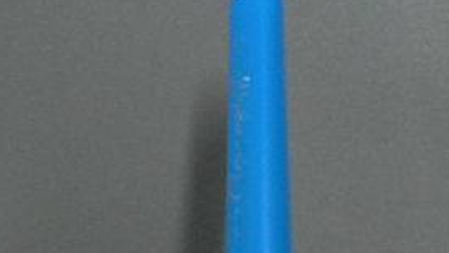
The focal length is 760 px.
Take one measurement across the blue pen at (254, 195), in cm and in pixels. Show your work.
Real size: about 1.4 cm
Opposite edges: (226, 195), (288, 195)
Size in pixels = 288 - 226 = 62 px
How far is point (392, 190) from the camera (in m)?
0.26
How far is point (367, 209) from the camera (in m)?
0.26
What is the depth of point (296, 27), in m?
0.27
